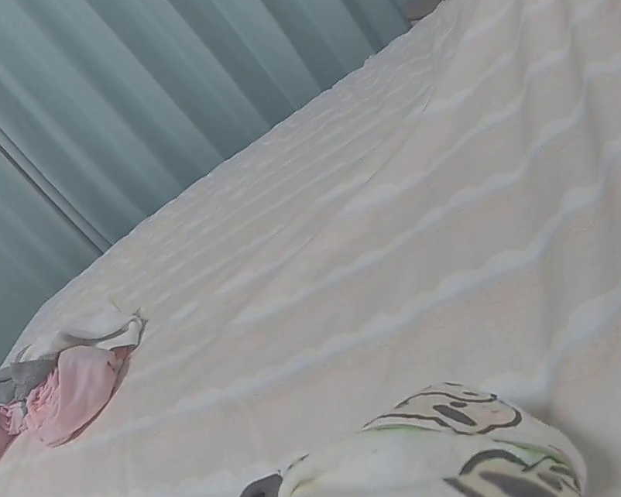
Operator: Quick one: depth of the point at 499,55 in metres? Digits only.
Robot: 0.37
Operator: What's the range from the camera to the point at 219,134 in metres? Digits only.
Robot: 1.31
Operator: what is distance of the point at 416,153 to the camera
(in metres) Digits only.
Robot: 0.37
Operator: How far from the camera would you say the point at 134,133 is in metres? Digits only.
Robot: 1.28
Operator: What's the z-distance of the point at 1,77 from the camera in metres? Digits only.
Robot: 1.12
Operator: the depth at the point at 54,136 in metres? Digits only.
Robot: 1.25
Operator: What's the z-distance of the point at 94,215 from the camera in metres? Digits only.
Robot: 1.42
